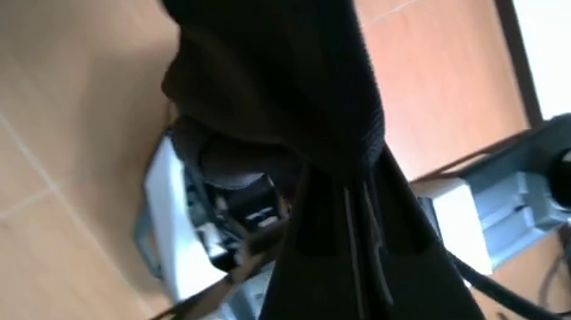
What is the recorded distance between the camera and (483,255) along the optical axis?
46.5 cm

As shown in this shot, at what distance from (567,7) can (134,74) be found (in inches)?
56.16

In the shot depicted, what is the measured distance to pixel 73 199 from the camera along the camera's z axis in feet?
3.870

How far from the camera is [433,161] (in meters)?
1.529

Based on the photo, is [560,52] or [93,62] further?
[560,52]

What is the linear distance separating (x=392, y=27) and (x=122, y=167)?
100.5cm

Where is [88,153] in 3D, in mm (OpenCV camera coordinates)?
(-554, -18, 1172)

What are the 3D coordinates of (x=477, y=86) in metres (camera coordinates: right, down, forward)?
(0.773, -0.298, 1.540)

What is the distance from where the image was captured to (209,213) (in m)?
1.084

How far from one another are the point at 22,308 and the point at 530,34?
1928 millimetres

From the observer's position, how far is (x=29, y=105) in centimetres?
110.8

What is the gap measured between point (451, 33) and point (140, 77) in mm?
1114

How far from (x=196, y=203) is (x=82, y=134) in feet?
1.298

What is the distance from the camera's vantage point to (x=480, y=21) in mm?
1492

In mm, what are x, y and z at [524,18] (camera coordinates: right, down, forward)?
(912, -541, 1433)

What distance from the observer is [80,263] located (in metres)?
1.210

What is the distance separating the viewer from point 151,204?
1014 mm

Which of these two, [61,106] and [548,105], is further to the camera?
[548,105]

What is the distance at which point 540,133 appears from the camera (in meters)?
0.485

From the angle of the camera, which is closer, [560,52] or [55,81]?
[55,81]

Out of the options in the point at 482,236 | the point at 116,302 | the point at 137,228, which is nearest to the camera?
the point at 482,236

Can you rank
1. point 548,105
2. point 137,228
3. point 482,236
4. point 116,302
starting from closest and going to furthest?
point 482,236 < point 137,228 < point 116,302 < point 548,105

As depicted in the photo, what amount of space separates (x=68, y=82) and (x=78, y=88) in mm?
27
